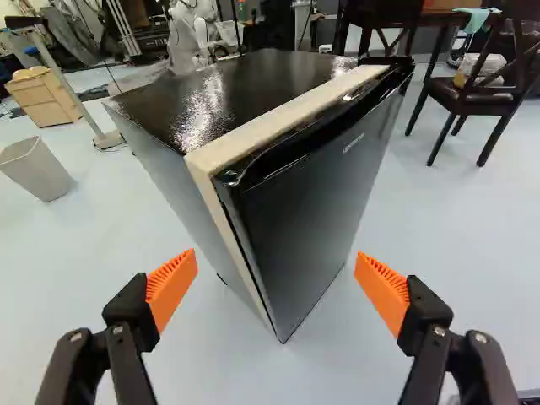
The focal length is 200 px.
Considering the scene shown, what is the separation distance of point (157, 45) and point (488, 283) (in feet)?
21.378

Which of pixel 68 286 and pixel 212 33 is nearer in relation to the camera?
pixel 68 286

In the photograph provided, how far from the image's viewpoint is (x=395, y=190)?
1286mm

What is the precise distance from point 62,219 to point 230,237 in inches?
67.38

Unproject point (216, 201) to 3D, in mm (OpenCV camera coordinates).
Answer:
(-73, -11, 236)

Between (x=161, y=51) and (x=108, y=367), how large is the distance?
250.89 inches

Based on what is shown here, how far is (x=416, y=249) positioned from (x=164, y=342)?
1202 mm

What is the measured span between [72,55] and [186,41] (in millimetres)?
5056

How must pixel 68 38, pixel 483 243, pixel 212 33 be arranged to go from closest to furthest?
pixel 483 243, pixel 212 33, pixel 68 38

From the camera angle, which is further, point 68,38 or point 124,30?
point 68,38

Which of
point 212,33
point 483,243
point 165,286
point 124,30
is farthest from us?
point 124,30

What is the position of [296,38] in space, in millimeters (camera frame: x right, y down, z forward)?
(149, -1422, 1637)

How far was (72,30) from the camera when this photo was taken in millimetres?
4418

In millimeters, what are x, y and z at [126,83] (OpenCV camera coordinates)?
(-2522, -2104, 3266)

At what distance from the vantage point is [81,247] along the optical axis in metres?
1.146

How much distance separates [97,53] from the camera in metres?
4.888

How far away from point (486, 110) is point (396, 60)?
1331mm

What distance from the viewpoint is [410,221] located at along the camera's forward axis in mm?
1111

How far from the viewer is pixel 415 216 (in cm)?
113.2

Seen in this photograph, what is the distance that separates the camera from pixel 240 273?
1.464 ft

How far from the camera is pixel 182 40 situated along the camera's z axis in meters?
2.279

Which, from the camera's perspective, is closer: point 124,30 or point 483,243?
point 483,243

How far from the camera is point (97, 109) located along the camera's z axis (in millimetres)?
2822
